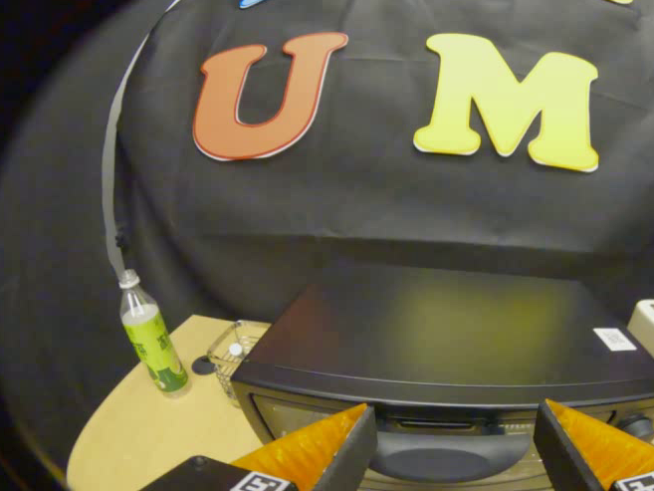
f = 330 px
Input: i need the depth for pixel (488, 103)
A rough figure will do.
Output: Roughly 19 inches.
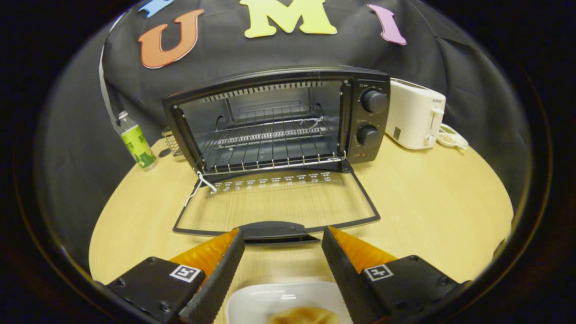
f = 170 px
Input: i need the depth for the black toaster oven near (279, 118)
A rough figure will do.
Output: Roughly 16 inches.
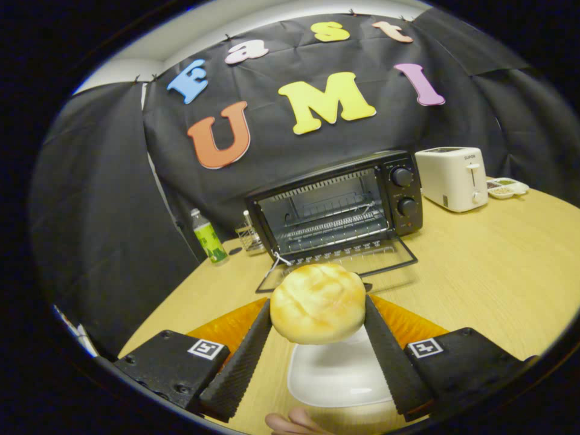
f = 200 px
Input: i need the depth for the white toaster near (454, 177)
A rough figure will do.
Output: Roughly 12 inches.
